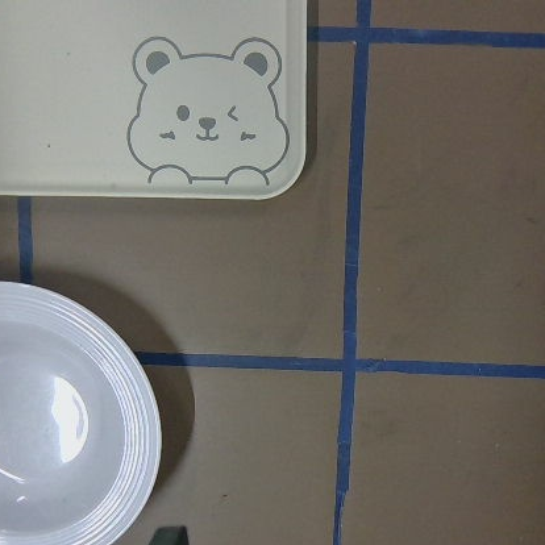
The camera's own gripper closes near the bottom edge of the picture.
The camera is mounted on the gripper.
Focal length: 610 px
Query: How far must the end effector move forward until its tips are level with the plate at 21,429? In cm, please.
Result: About 31.2 centimetres.
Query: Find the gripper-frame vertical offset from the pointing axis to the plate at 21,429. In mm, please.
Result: It's 60 millimetres down in the gripper's frame.
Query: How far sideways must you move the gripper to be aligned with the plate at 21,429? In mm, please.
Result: Approximately 252 millimetres to the left.
